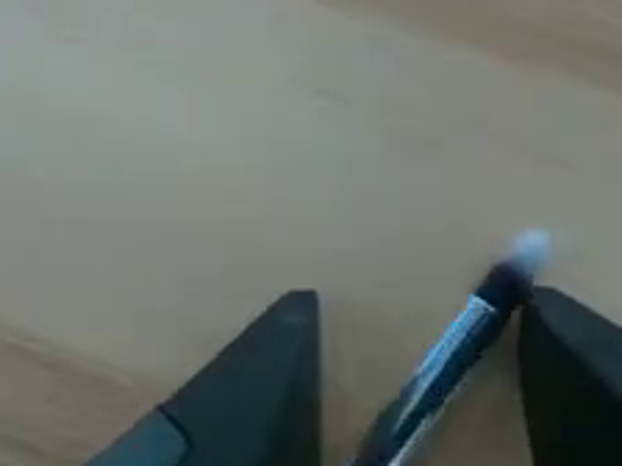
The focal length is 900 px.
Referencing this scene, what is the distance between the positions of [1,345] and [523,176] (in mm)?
69

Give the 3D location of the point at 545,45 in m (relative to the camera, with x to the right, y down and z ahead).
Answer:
(0.030, -0.024, 0.114)

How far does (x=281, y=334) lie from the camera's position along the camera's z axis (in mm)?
91

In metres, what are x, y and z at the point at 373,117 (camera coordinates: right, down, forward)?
(0.008, -0.015, 0.115)

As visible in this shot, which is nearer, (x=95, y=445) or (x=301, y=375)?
(x=301, y=375)

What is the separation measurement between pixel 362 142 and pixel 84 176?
36 mm

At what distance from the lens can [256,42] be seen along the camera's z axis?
0.118 meters

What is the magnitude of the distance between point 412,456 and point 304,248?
0.093ft

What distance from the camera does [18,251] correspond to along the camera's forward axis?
118 mm

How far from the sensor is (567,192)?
11.1 cm

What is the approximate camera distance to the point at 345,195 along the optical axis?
0.114 m

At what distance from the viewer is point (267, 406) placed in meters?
0.075

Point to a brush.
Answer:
(423, 395)

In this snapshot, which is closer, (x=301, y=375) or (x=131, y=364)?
(x=301, y=375)

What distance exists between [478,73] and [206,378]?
56mm

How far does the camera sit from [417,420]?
109mm

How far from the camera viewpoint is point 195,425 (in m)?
0.072
